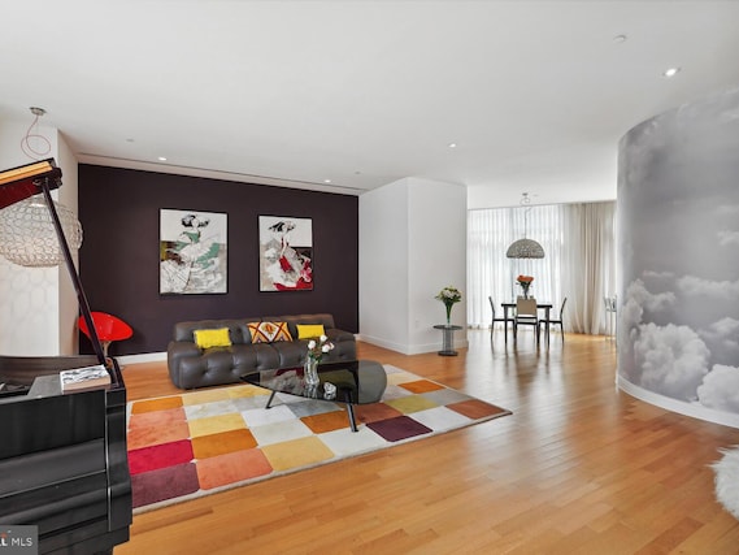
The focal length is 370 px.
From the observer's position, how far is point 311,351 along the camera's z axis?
140 inches

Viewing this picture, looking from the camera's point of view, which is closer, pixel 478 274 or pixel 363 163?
pixel 363 163

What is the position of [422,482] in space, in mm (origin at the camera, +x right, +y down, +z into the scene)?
(351, 1360, 2442)

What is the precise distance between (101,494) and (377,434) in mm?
2204

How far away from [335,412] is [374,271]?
389cm

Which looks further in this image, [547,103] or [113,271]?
[113,271]

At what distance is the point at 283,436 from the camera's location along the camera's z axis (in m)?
3.07

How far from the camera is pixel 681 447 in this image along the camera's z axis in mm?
2953

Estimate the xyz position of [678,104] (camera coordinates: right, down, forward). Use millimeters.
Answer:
(2966, -1659, 3578)

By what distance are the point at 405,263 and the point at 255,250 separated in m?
2.66

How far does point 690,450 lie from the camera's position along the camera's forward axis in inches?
115

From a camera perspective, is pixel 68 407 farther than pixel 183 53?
No

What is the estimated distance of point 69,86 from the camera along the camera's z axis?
10.2 ft

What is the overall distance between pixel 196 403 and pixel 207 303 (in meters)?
2.57

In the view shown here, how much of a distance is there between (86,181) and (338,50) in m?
4.76

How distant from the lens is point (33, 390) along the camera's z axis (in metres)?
1.34

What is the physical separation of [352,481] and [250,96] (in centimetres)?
329

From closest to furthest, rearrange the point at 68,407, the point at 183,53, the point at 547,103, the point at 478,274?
the point at 68,407 < the point at 183,53 < the point at 547,103 < the point at 478,274

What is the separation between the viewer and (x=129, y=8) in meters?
2.19

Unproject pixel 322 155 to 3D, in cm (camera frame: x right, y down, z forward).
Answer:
(-65, -168, 504)

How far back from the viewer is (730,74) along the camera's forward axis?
9.99 feet

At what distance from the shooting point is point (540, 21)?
7.70 feet

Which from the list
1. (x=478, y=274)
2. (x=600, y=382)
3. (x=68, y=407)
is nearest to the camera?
(x=68, y=407)
